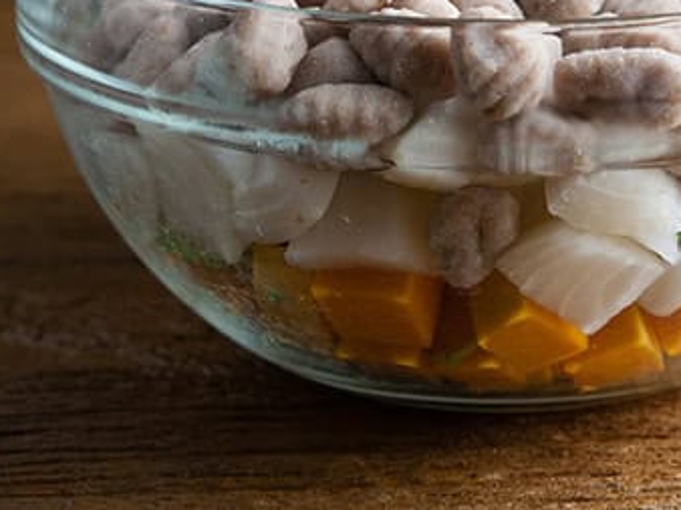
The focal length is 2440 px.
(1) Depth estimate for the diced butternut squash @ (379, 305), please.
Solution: 53.0 cm
